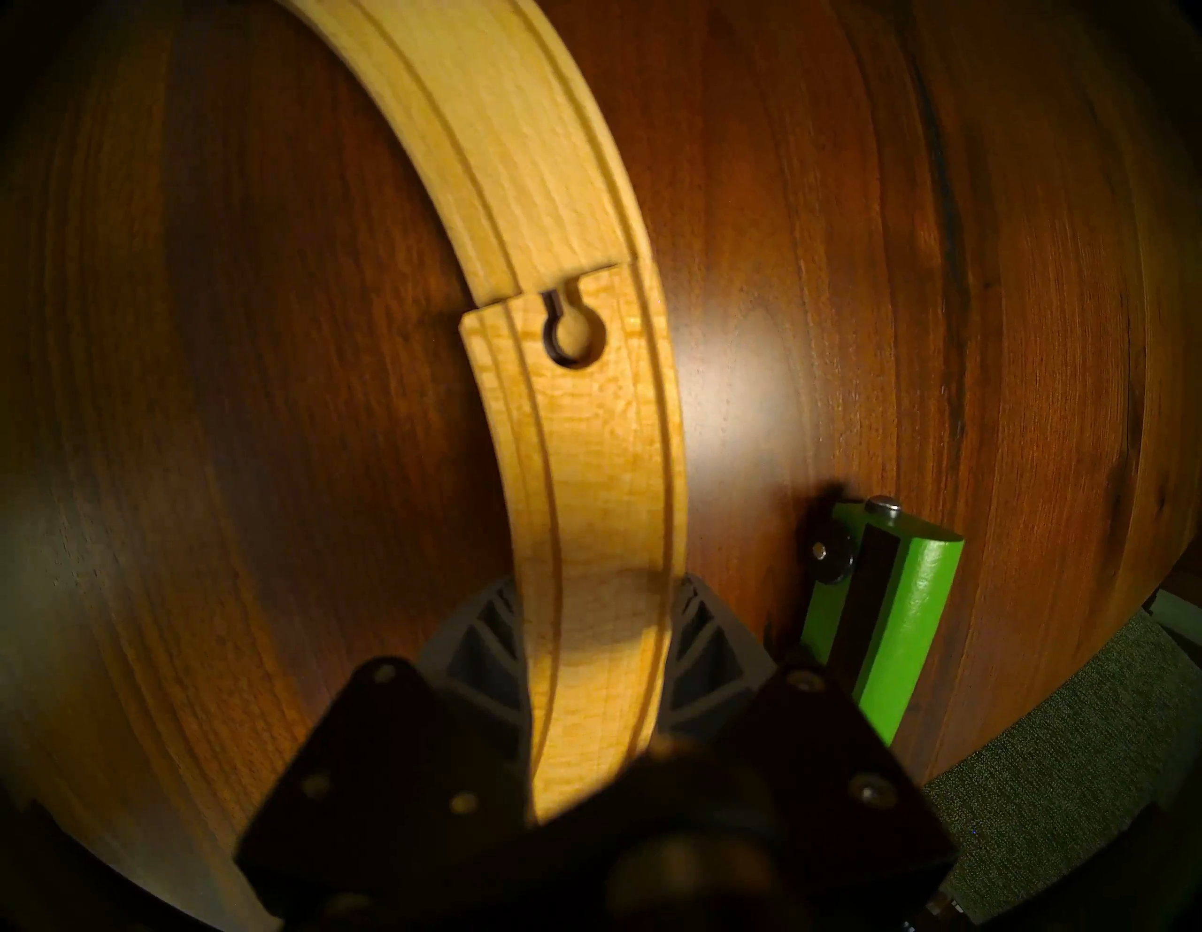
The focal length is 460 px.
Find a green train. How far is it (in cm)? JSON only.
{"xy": [910, 619], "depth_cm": 10.8}
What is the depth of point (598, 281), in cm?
9.3
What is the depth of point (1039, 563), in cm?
17.6
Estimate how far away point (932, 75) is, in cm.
11.5
